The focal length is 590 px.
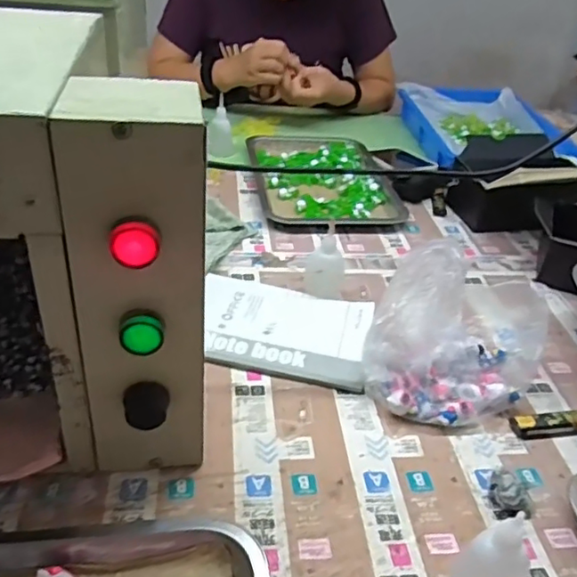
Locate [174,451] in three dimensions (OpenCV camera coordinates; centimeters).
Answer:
(-8.7, 12.5, 45.1)

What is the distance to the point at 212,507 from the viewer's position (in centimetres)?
44.1

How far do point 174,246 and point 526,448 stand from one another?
363mm

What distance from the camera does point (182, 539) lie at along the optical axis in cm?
40.2

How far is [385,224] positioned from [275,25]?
19.81 inches

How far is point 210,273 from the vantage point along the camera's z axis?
0.68 m

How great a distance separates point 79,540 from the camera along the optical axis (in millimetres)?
405

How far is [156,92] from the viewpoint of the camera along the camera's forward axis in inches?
13.93

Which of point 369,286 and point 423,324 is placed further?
point 369,286

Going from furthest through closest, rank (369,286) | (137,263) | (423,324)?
(369,286)
(423,324)
(137,263)

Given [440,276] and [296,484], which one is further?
[440,276]

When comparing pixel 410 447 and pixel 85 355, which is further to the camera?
pixel 410 447

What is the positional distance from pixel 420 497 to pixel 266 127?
750 millimetres

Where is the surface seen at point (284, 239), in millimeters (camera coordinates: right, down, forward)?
(-5, -65, 780)

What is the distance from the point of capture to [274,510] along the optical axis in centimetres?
44.4

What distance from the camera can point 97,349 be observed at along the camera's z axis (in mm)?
392

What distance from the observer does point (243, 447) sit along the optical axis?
0.49 m

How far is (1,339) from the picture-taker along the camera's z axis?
1.786 ft

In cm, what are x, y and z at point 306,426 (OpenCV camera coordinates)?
(1.6, 12.1, 51.6)

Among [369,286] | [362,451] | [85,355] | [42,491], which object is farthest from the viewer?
[369,286]

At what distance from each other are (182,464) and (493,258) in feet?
1.65

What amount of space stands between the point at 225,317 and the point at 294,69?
0.58m

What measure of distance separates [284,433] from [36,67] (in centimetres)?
33.4
